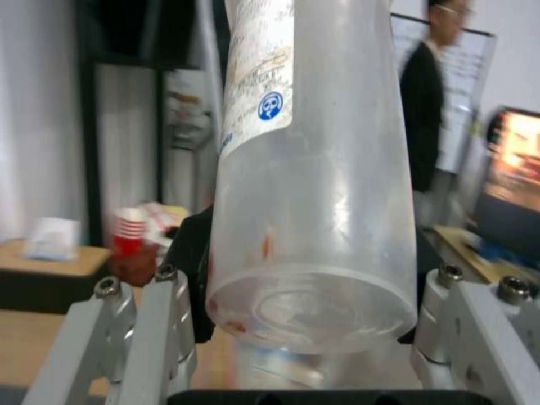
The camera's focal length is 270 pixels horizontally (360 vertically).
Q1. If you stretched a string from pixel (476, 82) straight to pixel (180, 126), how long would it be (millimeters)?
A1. roughly 2487 mm

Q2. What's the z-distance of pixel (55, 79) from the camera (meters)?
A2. 0.746 m or so.

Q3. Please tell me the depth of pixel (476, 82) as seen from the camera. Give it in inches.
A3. Pixel (476, 82) sits about 92.9 in away.

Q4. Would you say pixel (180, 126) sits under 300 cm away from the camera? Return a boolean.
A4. True

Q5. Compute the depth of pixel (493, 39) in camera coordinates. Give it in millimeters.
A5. 2228 mm or so.

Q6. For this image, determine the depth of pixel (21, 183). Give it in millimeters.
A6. 698 mm, roughly.

